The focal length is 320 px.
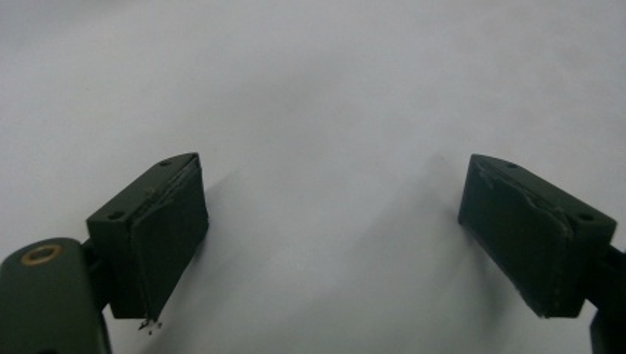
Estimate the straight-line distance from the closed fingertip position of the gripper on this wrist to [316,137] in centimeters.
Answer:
2.2

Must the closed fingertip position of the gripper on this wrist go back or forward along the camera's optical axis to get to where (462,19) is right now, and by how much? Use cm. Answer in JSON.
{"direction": "forward", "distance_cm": 2.7}

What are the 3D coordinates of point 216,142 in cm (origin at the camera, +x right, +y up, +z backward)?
(-3.3, 1.2, -11.2)

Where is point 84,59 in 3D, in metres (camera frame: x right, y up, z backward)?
(-0.089, 0.046, -0.125)

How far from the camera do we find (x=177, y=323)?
3.48 inches

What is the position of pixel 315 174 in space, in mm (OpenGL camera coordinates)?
(1, 1, -108)

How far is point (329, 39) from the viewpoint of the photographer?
0.436ft

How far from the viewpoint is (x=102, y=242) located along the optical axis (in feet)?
0.199

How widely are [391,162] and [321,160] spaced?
0.024 m

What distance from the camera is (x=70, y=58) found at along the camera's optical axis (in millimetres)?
125

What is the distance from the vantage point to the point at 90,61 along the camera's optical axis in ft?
0.410

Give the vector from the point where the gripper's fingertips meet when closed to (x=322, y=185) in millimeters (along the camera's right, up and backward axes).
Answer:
(-7, 4, 6)

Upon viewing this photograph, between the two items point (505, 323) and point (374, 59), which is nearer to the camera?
point (505, 323)

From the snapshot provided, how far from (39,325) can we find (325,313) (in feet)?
0.210

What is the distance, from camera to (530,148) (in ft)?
0.366

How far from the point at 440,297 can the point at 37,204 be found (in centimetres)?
12.7

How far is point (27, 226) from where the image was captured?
0.096 meters

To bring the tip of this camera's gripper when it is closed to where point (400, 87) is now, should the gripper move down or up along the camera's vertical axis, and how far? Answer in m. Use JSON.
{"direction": "up", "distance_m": 0.041}

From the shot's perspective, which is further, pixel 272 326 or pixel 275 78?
pixel 275 78

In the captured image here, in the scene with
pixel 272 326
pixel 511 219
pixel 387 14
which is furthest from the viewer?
pixel 387 14

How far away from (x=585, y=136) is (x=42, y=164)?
0.623ft

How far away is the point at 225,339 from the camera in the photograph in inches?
3.45

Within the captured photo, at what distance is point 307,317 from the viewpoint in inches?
3.52

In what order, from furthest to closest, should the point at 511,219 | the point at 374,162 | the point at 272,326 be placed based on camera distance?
1. the point at 374,162
2. the point at 272,326
3. the point at 511,219

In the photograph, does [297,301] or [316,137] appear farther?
[316,137]

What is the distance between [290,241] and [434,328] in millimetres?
48

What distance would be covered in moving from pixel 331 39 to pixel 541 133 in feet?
0.287
